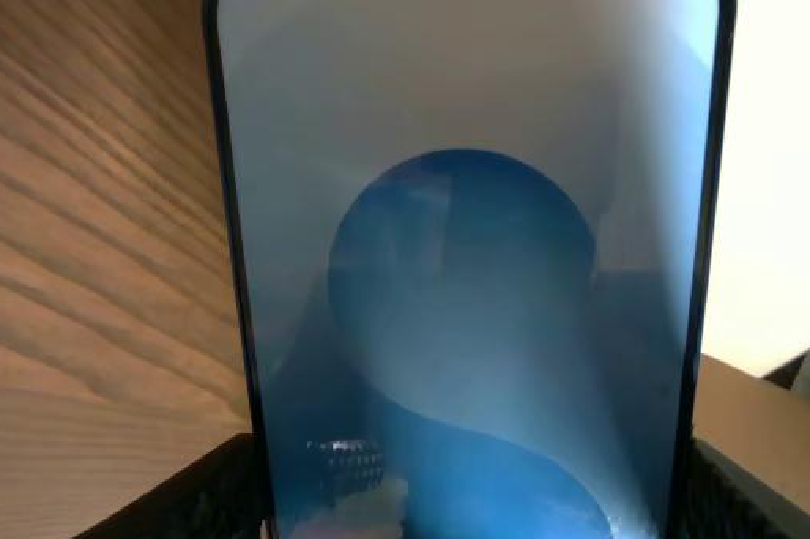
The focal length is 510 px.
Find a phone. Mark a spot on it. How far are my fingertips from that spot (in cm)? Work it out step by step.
Where the fingertips would meet: at (470, 465), depth ≈ 9.5 cm
Phone: at (468, 142), depth ≈ 7.6 cm
Ahead = object depth − fingertip depth = 7.6 − 9.5 = -1.9 cm
Right of the fingertips ≈ 0.0 cm
Down from the fingertips ≈ -5.5 cm
Total distance = √(ahead² + right² + down²) = √((-1.9)² + 0.0² + (-5.5)²) = 5.8 cm
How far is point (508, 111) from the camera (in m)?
0.074
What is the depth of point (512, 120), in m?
0.075
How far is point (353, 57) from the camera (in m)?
0.072
